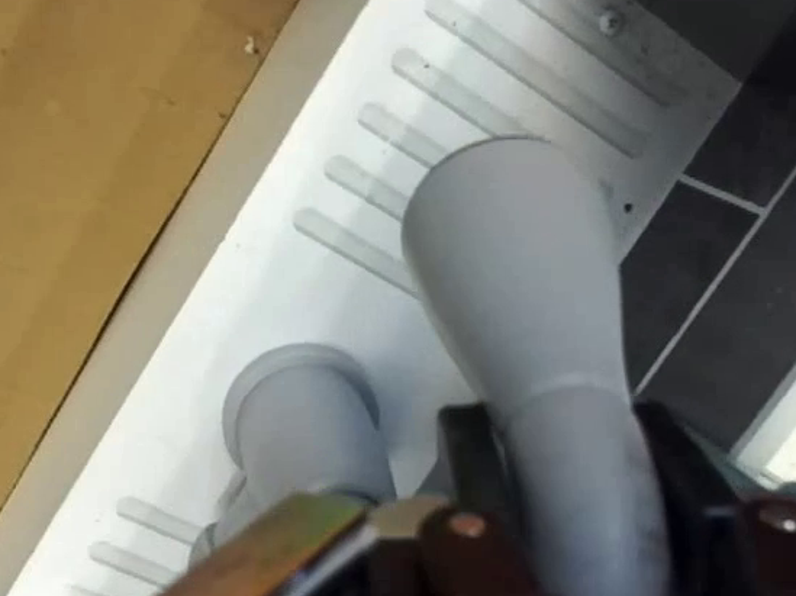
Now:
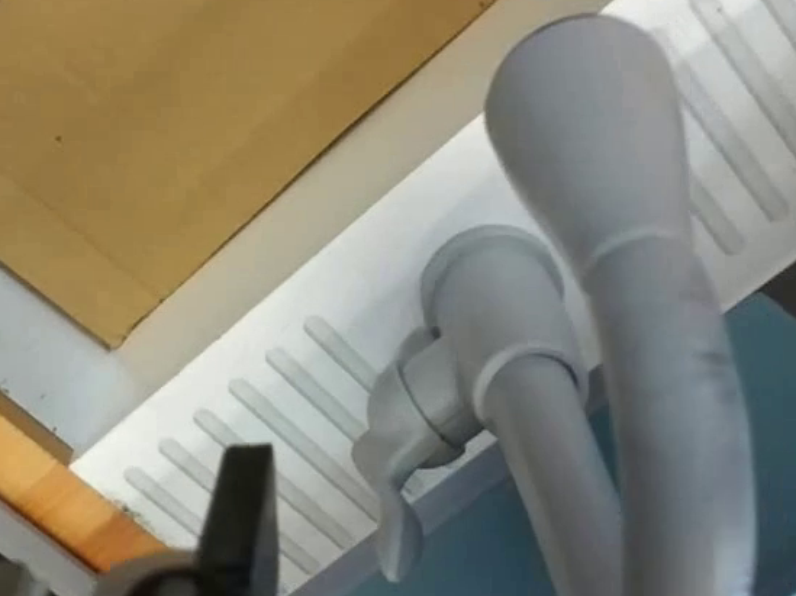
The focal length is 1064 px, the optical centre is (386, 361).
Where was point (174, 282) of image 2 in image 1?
[5, 487]
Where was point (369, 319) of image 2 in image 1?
[181, 483]
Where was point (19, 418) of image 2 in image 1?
out of view
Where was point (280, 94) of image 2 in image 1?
[46, 268]
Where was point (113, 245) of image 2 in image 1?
out of view
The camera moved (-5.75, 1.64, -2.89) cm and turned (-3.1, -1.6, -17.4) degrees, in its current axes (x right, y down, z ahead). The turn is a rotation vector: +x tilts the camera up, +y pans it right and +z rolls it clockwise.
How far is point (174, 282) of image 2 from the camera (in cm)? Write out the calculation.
Same point in image 1: (5, 487)
Lens distortion: small
With the camera's turn undone = (5, 487) rotated by (3.1, 1.6, 17.4) degrees = (27, 315)
Parallax in x = 27 - 174 = -147 px
Pixels from centre = 27 - 386 = -359 px
Depth = (focal length * move right - pixels from centre * move ahead) / parallax = (1064 * (-5.75) - (-359) * (-2.89)) / (-147) = (-6118 - 1037.51) / (-147) = -7155.51 / (-147) = 48.7 cm
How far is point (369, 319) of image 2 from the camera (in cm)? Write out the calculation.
Same point in image 1: (181, 483)
Lens distortion: small
With the camera's turn undone = (181, 483) rotated by (3.1, 1.6, 17.4) degrees = (194, 364)
Parallax in x = 194 - 369 = -175 px
Pixels from centre = 194 - 386 = -192 px
Depth = (focal length * move right - pixels from centre * move ahead) / parallax = (1064 * (-5.75) - (-192) * (-2.89)) / (-175) = (-6118 - 554.88) / (-175) = -6672.88 / (-175) = 38.1 cm
